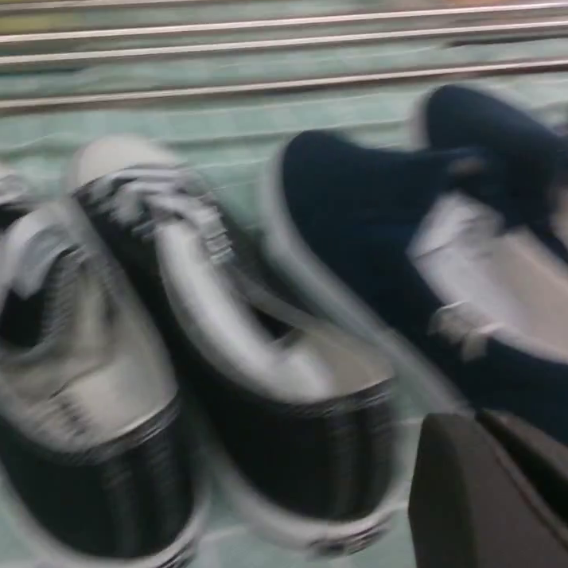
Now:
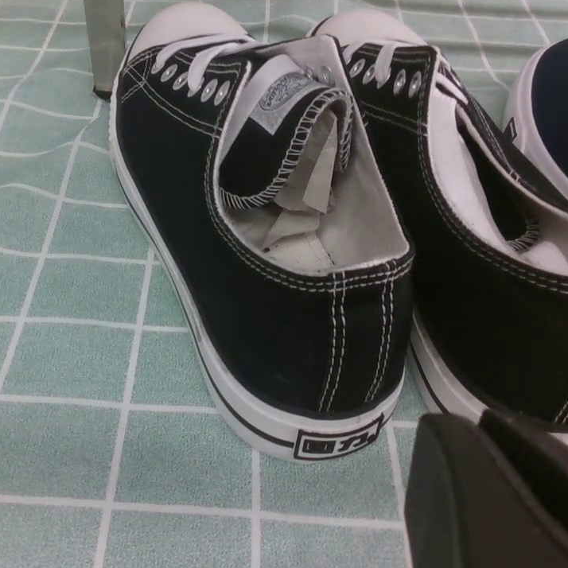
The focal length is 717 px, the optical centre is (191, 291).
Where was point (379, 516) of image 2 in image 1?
out of view
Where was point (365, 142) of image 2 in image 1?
[124, 289]
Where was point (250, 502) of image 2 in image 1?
out of view
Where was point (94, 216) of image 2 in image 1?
out of view
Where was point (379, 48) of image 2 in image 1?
[130, 186]
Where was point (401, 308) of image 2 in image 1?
[173, 451]
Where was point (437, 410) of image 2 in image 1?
[234, 516]
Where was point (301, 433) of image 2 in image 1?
out of view
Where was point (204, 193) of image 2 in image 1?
out of view
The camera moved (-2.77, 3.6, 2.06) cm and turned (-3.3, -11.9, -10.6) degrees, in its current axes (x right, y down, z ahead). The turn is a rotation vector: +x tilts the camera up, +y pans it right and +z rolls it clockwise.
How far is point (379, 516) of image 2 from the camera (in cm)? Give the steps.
Same point in image 1: out of view, so can't triangulate
Depth ≈ 22.7 cm
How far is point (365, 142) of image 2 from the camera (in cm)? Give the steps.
Same point in image 1: (124, 289)
Lens distortion: small
Without the rotation = (124, 289) rotated by (3.3, 11.9, 10.6) degrees = (278, 249)
Shift in y = 249 - 142 = 107 px
Pixels from centre = 249 - 291 = -42 px
Depth = (focal length · move down - pixels from centre · move ahead) / shift = (717 · 3.6 - (-42) · 2.06) / 107 = (2581.2 - (-86.52)) / 107 = 2667.72 / 107 = 24.9 cm
